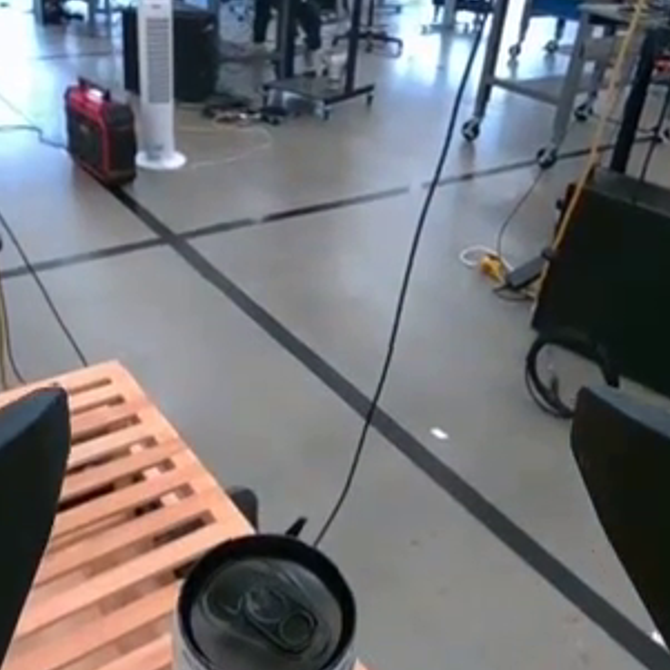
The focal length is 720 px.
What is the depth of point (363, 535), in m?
1.714
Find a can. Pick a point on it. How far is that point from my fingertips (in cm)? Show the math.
Where the fingertips would meet: at (329, 411), depth ≈ 10.9 cm
Can: at (263, 617), depth ≈ 21.5 cm
Forward = object depth - fingertip depth = 21.5 - 10.9 = 10.6 cm
Right of the fingertips ≈ -0.9 cm
Down from the fingertips ≈ 8.0 cm
Distance = sqrt(forward^2 + right^2 + down^2) = sqrt(10.6^2 + (-0.9)^2 + 8.0^2) = 13.3 cm
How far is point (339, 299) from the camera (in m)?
2.676
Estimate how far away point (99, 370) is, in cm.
57.6
